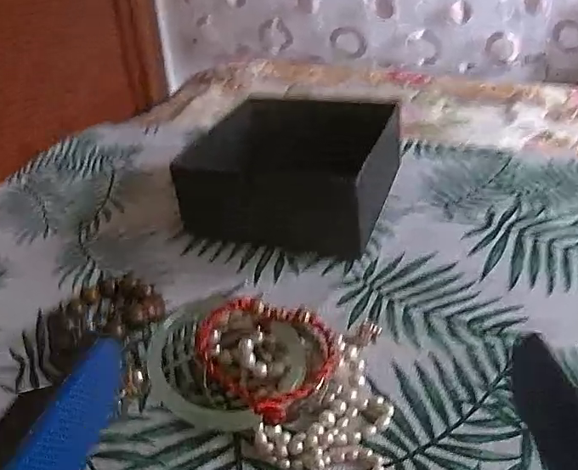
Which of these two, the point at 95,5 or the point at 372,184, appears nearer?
the point at 372,184

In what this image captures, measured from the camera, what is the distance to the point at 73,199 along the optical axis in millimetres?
430

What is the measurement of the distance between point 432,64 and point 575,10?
0.654 meters

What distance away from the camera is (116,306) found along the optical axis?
11.77 inches

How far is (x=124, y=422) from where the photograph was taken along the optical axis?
9.28 inches

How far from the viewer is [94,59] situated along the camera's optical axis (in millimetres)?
1267

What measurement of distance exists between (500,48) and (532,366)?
7.034 feet

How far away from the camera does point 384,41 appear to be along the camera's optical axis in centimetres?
206.6

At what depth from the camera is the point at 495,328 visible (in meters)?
0.256

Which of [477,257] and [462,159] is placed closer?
[477,257]

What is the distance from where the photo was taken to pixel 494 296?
0.909 feet

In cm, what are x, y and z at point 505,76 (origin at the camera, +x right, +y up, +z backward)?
(89.7, 65.0, -197.5)

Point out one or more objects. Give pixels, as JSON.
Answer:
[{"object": "red bracelet", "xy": [271, 349]}, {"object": "pale green bangle", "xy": [190, 396]}, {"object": "pearl strand", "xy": [326, 434]}]

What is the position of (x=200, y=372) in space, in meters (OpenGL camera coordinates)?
(-0.042, -0.065, -0.239)

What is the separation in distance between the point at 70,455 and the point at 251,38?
92.67 inches

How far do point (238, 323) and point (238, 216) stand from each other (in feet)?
0.325

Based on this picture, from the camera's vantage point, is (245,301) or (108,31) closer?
(245,301)

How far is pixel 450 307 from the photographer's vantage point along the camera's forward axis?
0.899 feet
